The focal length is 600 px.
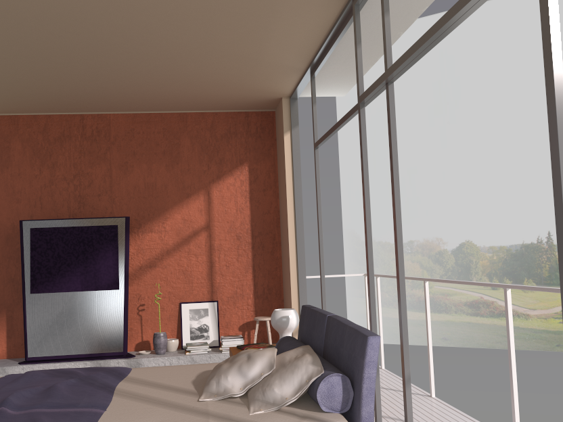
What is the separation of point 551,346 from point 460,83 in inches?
392

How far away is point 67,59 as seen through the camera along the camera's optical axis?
17.4 feet

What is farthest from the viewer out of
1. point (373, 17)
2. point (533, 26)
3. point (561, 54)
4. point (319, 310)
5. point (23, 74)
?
point (533, 26)

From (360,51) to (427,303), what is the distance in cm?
223

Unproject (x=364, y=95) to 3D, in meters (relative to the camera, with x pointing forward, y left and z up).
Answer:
(4.14, -0.57, 0.79)

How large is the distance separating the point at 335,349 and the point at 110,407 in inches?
49.0

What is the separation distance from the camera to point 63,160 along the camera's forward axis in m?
7.10

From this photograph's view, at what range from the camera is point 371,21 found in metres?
4.83

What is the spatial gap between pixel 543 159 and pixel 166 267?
1776 centimetres

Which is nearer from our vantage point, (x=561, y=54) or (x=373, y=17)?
(x=561, y=54)

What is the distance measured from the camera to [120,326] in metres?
6.59

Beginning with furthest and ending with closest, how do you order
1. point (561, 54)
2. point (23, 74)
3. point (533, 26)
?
point (533, 26) → point (23, 74) → point (561, 54)

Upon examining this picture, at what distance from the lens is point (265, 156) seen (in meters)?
7.47

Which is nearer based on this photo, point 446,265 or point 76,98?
point 76,98

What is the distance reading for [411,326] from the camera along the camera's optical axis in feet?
76.9

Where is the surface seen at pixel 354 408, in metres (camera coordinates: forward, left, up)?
(2.87, -0.35, -0.94)

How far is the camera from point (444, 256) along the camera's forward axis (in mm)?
22890

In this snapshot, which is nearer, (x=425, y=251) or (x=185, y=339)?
(x=185, y=339)

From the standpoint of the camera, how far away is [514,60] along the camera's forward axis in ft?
72.0

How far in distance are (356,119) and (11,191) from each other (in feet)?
63.7

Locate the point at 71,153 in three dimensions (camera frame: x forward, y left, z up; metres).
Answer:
(7.12, 2.52, 0.69)

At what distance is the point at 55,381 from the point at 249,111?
455cm

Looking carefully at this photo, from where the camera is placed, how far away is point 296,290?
22.3 ft
